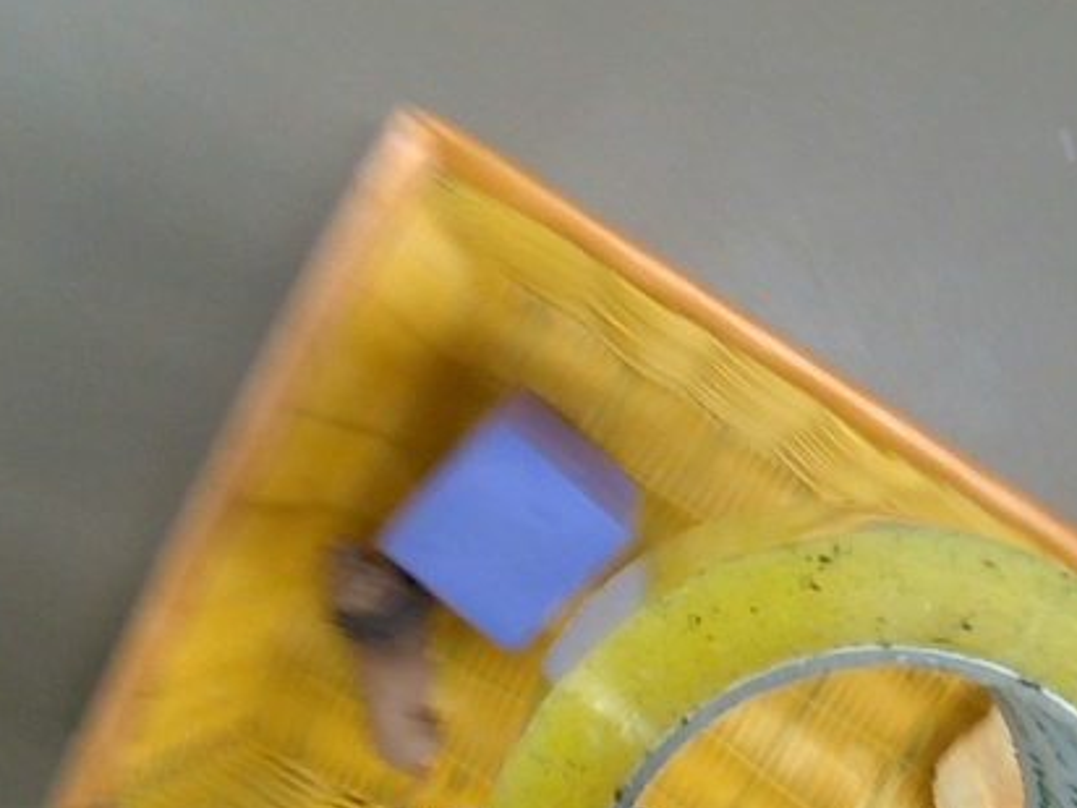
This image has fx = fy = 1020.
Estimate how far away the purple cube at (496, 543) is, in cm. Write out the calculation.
Physical span ≈ 7.5 cm
Edge pixels: (445, 602), (586, 441)
Span in pixels = √((586 − 445)² + (602 − 441)²) = 214 px
Distance = focal length × physical span ÷ span in pixels = 1020 × 7.5 ÷ 214 = 35.7 cm
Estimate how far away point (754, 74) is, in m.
0.348
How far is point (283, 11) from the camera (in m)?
0.350
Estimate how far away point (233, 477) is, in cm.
31.9
